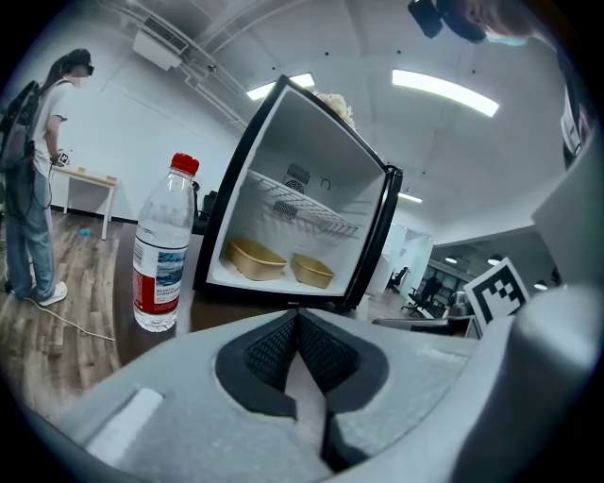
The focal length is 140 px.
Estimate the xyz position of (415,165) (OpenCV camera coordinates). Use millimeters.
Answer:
(3113, -1974, 2922)

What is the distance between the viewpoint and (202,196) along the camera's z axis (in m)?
2.574

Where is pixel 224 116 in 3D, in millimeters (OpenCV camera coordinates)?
(-1593, -2638, 2279)

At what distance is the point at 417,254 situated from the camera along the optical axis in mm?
3866

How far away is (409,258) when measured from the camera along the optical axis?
406.5 cm

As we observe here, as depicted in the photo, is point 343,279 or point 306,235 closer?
point 343,279

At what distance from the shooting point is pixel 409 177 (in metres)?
3.472

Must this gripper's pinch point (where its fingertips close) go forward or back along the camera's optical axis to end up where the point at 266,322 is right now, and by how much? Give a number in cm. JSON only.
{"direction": "back", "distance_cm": 2.3}

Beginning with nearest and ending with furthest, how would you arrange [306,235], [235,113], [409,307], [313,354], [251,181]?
[313,354] → [251,181] → [306,235] → [235,113] → [409,307]

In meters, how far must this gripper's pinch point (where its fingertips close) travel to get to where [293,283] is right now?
0.263

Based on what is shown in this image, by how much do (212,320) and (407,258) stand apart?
5481 mm

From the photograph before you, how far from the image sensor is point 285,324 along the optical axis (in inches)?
3.51

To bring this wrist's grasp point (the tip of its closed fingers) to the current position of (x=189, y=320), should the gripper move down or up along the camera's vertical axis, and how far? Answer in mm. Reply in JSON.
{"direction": "down", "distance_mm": 76}

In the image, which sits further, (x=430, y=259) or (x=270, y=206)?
(x=430, y=259)

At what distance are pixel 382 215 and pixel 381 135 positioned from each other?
3.701 m

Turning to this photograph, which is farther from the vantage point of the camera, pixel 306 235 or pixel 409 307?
pixel 409 307

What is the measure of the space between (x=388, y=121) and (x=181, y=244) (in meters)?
3.827

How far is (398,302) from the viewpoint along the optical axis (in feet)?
11.269

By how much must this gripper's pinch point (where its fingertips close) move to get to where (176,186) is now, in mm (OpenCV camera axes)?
(-141, -111, 12)

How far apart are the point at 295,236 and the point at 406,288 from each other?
16.824ft

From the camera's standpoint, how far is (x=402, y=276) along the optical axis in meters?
4.110

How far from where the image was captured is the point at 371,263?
0.407m

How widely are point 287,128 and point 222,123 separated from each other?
10.964ft

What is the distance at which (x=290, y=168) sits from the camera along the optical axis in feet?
1.542

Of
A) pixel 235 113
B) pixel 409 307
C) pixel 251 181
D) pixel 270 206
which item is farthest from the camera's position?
pixel 409 307

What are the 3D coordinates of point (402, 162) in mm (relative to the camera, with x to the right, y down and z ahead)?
(2809, -2085, 3093)

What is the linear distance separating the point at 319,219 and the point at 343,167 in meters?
0.219
